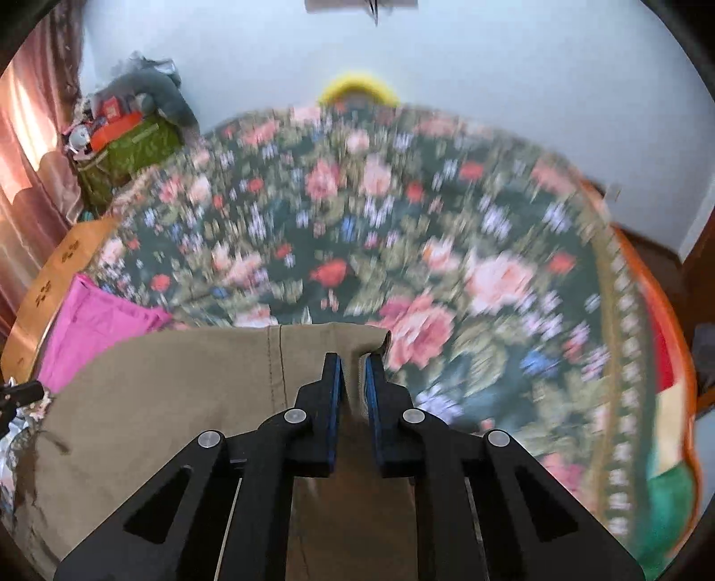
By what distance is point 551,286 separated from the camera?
0.18m

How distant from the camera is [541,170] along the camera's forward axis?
24.1 cm

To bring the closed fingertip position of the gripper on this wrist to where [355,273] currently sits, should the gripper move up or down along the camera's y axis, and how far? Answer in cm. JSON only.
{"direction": "up", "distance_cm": 5.7}

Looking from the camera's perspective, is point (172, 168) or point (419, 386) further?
point (172, 168)

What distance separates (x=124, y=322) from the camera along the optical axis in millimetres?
270

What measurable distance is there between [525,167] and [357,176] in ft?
0.67

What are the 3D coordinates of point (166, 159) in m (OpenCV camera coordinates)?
(-0.947, -0.710, 1.064)

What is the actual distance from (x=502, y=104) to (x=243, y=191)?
105.4 cm

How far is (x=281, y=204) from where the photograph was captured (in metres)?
0.34

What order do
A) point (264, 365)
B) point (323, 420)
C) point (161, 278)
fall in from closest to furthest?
point (323, 420) → point (264, 365) → point (161, 278)

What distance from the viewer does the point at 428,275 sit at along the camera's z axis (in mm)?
227

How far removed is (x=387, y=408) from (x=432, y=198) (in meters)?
0.24

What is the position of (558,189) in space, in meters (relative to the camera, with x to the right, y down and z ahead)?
(0.223, -0.115, 0.216)

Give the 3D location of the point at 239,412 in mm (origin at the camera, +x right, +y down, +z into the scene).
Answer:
(-60, 63, 133)

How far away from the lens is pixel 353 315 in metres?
0.22

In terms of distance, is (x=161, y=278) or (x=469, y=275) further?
(x=161, y=278)

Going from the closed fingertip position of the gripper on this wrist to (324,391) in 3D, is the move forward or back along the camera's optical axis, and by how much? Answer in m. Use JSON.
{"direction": "back", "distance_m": 0.038}

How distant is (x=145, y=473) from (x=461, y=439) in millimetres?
170

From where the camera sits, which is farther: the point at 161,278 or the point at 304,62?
the point at 304,62

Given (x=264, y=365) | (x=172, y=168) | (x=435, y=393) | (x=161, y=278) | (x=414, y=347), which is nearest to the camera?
(x=264, y=365)

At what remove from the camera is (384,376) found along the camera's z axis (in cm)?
10.1

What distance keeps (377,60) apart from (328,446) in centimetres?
118.5

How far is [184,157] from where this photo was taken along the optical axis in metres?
0.41

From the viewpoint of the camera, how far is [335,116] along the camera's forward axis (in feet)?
1.24

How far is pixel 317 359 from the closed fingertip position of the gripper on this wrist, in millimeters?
17

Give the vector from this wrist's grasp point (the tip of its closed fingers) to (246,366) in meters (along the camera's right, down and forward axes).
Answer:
(-0.056, 0.000, 0.008)

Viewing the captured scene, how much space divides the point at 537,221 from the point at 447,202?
3.71 inches
